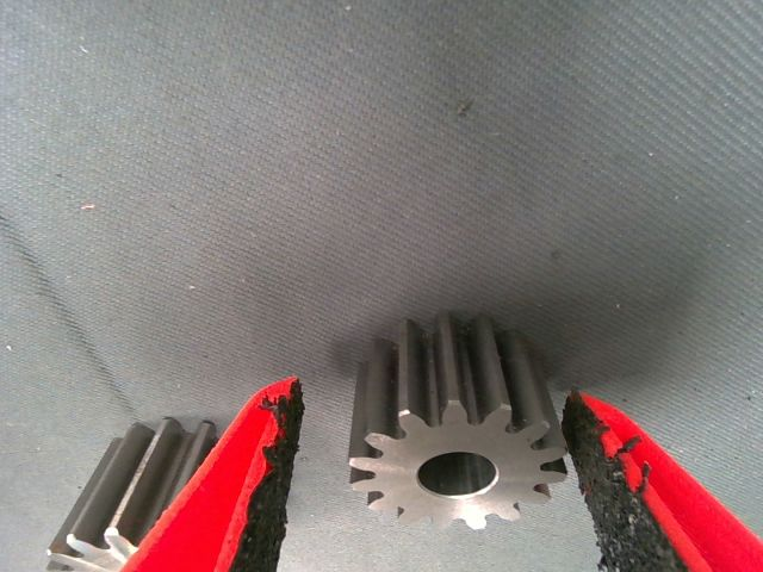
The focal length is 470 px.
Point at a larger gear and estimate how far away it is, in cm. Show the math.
Position in the image: (457, 440)
Opposite edges: (354, 415), (558, 427)
Span in the image = √((558 − 354)² + (427 − 415)²) = 204 px
True span ≈ 3.8 cm
Distance from the camera = focal length × true span ÷ span in the image = 470 × 3.8 ÷ 204 = 8.8 cm
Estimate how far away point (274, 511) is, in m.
0.073
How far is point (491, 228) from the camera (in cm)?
8.7
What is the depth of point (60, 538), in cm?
10.5
